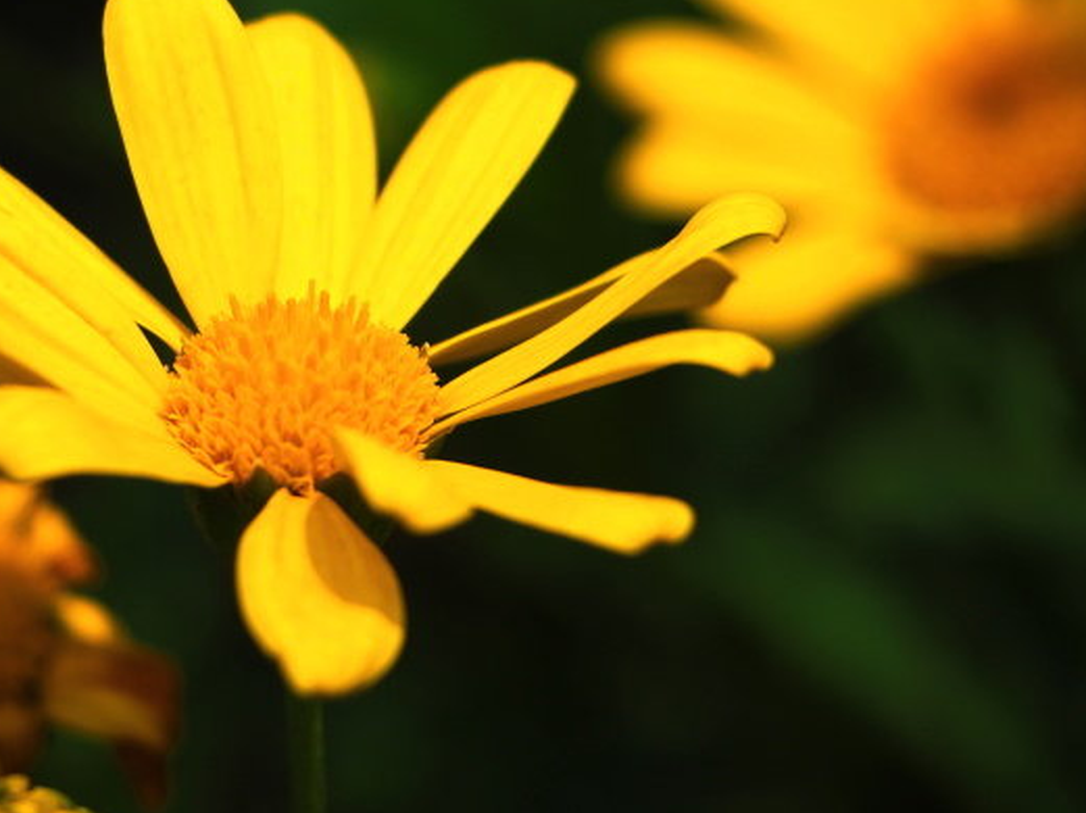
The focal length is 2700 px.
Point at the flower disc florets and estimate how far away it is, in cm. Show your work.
Pixel: (294, 390)
Opposite edges: (163, 407), (432, 376)
Span in the image = √((432 − 163)² + (407 − 376)²) = 271 px
Real span ≈ 1.6 cm
Depth = focal length × real span / span in the image = 2700 × 1.6 / 271 = 15.9 cm
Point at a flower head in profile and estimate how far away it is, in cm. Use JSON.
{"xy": [284, 309], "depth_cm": 16.2}
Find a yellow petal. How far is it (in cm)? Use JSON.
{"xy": [194, 132], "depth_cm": 16.4}
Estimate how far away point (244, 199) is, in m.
0.17
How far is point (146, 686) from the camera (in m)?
0.17
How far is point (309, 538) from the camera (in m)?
0.14
